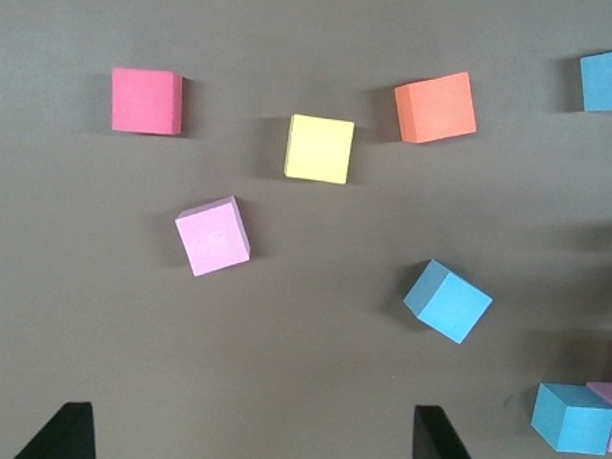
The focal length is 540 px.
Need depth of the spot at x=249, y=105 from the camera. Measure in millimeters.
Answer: 590
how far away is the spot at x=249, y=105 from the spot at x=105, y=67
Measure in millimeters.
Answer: 158
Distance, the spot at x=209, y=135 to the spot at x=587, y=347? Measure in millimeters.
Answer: 529
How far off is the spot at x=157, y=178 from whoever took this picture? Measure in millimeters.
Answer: 595
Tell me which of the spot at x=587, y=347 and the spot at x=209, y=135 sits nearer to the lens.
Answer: spot at x=209, y=135
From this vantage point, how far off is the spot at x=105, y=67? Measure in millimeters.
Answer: 568
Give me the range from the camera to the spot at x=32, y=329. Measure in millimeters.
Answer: 613
